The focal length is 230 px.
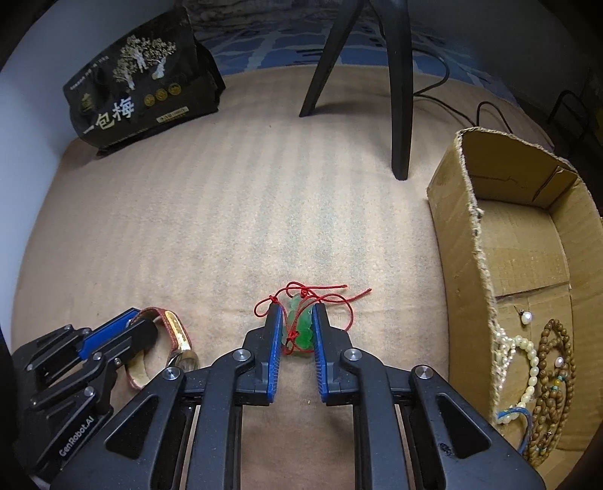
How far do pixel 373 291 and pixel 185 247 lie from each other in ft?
0.45

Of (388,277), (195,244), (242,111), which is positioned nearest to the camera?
(388,277)

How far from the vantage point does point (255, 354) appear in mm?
81

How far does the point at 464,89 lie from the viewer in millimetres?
213

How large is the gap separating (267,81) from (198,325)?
0.30 m

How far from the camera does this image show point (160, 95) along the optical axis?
19.6 cm

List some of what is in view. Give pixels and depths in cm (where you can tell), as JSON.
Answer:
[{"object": "pale bead necklace", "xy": [527, 361]}, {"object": "red cord", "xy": [293, 332]}, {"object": "tripod", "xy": [399, 94], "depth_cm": 12.5}, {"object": "cardboard box", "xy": [455, 241], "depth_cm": 9.8}, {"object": "wristwatch", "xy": [177, 339], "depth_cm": 11.4}, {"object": "brown wooden bead strand", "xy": [557, 381]}]

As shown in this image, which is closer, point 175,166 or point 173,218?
point 173,218

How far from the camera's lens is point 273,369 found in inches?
2.93

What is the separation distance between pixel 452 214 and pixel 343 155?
0.11 meters

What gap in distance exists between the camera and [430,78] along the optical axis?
0.745ft

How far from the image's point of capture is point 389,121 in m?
0.19

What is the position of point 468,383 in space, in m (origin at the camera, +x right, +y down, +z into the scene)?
(0.078, 0.060, 0.071)

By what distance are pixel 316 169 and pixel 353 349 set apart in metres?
0.14

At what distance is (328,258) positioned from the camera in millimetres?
143

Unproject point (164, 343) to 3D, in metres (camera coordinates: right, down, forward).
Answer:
(-0.092, 0.065, 0.133)

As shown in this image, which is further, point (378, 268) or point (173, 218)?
point (173, 218)

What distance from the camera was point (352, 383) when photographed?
67 millimetres
